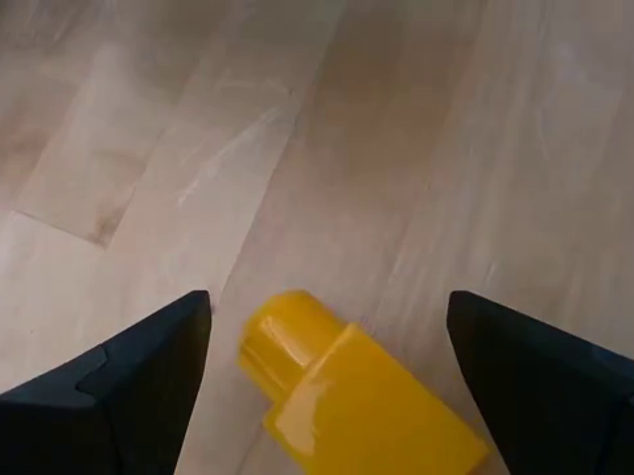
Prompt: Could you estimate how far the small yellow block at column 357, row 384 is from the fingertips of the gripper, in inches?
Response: 0.8

